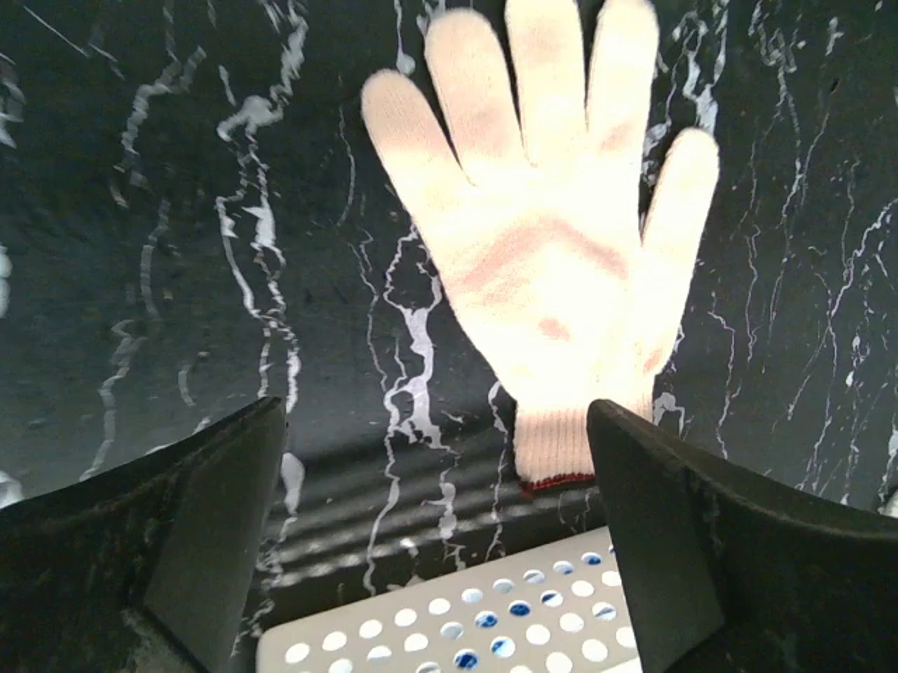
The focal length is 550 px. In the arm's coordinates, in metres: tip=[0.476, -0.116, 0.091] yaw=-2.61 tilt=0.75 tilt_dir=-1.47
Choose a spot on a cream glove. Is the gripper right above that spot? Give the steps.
Cream glove: pixel (568, 300)
Going straight down, the gripper lands at: (366, 350)
Error right in the image ≈ 0.081 m
Error up in the image ≈ 0.020 m
Image right, in the arm's axes = (cos(yaw), sin(yaw)) = (cos(-2.61), sin(-2.61)) = (-0.862, -0.507)
Image up, in the arm's axes = (-sin(yaw), cos(yaw)) = (0.507, -0.862)
Move = error right × image right + error up × image up = 0.081 × (-0.862, -0.507) + 0.020 × (0.507, -0.862) = (-0.060, -0.058) m
Goal = tip + move = (0.476, -0.116) + (-0.060, -0.058) = (0.416, -0.174) m
Length of the move = √((-0.060)² + (-0.058)²) = 0.083 m
Lined up (within 0.02 m)? 0.083 ≥ 0.02, so no
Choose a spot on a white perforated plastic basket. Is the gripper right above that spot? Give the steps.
White perforated plastic basket: pixel (543, 609)
Going straight down, the gripper lands at: (366, 350)
Error right in the image ≈ 0.059 m
Error up in the image ≈ -0.102 m
Image right, in the arm's axes = (cos(yaw), sin(yaw)) = (cos(-2.61), sin(-2.61)) = (-0.862, -0.507)
Image up, in the arm's axes = (-sin(yaw), cos(yaw)) = (0.507, -0.862)
Move = error right × image right + error up × image up = 0.059 × (-0.862, -0.507) + (-0.102) × (0.507, -0.862) = (-0.103, 0.058) m
Goal = tip + move = (0.476, -0.116) + (-0.103, 0.058) = (0.373, -0.058) m
Length of the move = √((-0.103)² + 0.058²) = 0.118 m
Lined up (within 0.02 m)? 0.118 ≥ 0.02, so no
